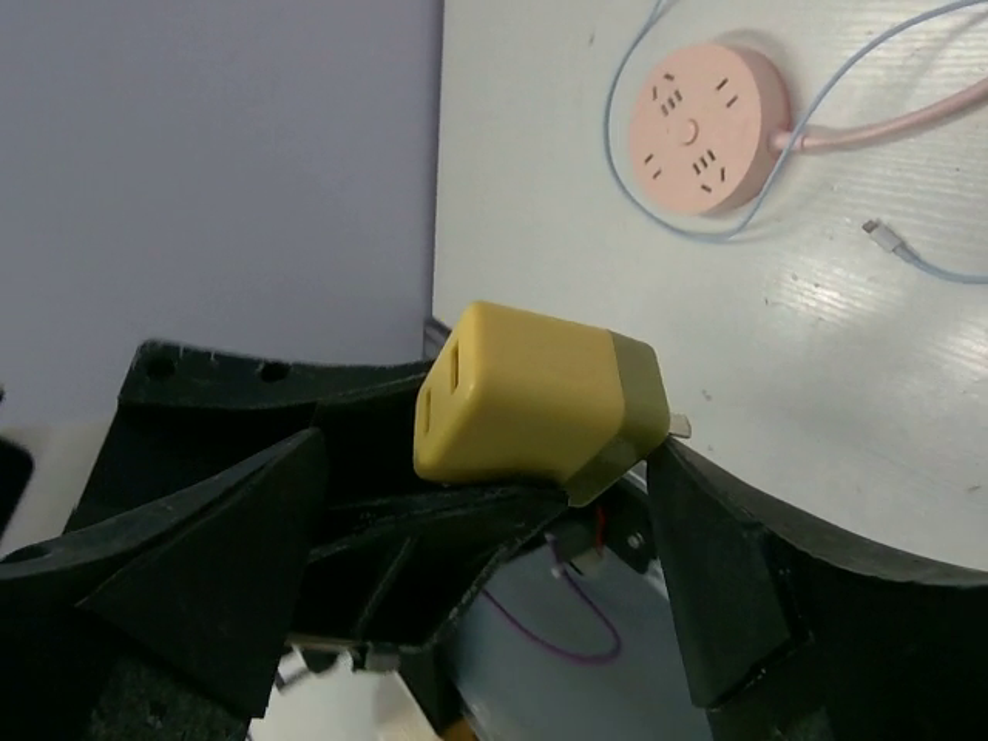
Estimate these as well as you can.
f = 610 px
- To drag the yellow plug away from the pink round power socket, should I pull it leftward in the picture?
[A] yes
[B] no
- A
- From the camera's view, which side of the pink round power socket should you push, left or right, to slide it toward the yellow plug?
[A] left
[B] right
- B
